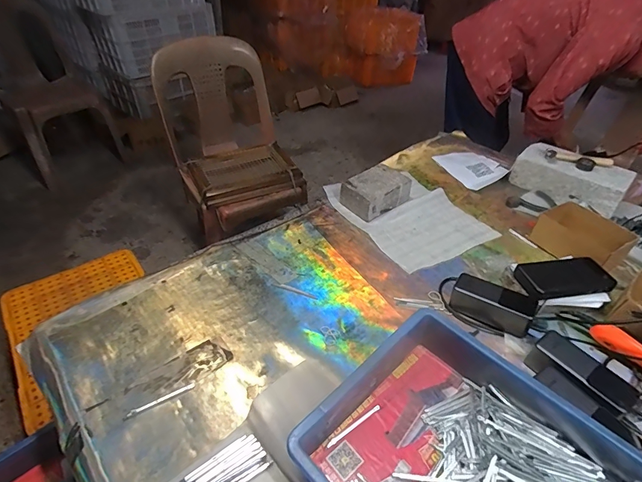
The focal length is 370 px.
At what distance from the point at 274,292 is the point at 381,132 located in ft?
6.82

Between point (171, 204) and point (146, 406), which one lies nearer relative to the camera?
point (146, 406)

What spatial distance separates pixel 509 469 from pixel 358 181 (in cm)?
60.0

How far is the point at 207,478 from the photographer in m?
0.45

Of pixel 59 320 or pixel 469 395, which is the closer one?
pixel 469 395

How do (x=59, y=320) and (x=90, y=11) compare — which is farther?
(x=90, y=11)

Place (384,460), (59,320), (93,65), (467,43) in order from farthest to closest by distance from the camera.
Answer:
(93,65)
(467,43)
(59,320)
(384,460)

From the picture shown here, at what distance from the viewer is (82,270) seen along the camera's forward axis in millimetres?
1042

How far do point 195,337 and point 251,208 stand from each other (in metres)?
0.61

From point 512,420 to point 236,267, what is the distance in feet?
1.67

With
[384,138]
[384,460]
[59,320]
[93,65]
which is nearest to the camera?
[384,460]

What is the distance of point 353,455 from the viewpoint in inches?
18.64

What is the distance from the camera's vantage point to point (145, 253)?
4.841ft

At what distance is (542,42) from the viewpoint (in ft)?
3.57

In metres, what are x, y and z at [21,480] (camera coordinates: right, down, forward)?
(-0.533, 0.425, 0.659)

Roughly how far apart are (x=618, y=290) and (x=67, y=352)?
0.94 meters

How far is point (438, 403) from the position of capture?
527 mm

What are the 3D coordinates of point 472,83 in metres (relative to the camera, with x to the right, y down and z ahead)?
(0.478, -0.496, 1.170)

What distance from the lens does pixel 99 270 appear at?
41.42 inches

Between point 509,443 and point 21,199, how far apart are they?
1.81 meters

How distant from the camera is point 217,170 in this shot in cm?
129.0

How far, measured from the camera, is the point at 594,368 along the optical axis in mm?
532

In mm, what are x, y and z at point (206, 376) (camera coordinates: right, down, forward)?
(-169, 201, 549)
